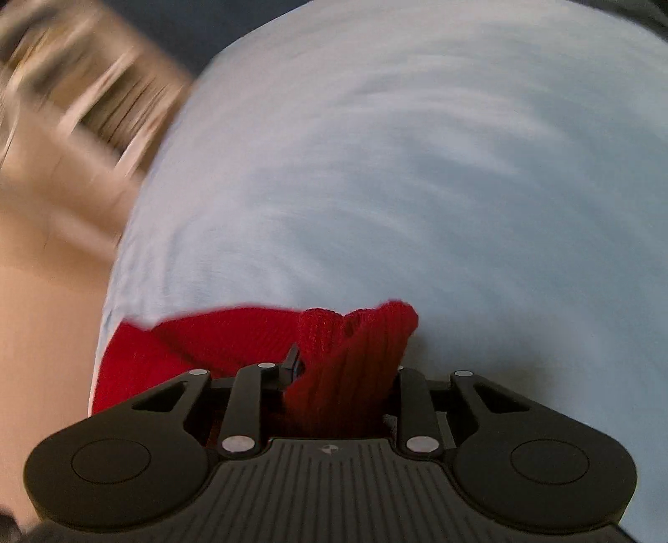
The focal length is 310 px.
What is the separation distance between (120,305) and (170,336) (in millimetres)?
239

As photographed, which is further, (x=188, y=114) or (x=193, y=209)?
(x=188, y=114)

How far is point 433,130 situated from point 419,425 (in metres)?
0.21

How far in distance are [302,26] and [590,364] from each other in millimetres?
741

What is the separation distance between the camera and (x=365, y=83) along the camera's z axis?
0.925ft

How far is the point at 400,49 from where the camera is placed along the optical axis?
286 millimetres

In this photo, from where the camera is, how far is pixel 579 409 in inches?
4.01

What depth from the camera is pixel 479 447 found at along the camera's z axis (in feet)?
0.17

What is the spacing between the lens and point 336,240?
213mm

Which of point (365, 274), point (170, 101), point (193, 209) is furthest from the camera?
point (170, 101)

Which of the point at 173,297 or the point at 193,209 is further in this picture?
the point at 193,209

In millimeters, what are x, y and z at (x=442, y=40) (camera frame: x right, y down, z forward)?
(122, -271, 257)

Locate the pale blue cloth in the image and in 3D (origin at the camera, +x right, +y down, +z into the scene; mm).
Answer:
[396, 176], at (45, -75, 209)

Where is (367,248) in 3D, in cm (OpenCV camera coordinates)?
(2.2, -2.2, 19.8)

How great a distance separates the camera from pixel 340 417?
0.09m

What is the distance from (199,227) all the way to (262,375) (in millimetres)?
276

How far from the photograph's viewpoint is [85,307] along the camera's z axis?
72.4 centimetres

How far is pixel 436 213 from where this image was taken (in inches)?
7.16
